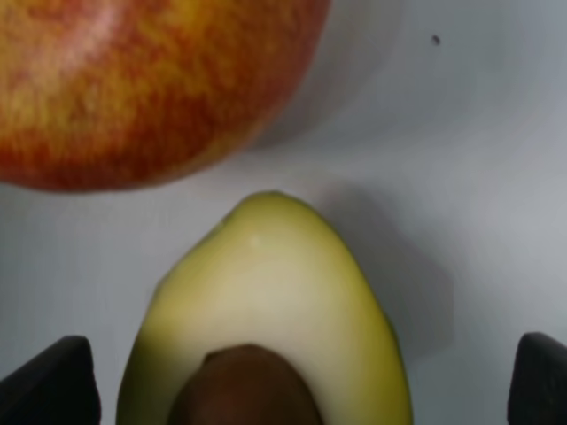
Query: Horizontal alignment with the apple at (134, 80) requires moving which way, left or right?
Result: To line up with the apple at (134, 80), the gripper must shift left.
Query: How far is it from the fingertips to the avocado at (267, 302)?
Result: The avocado at (267, 302) sits 0.015m from the gripper's fingertips.
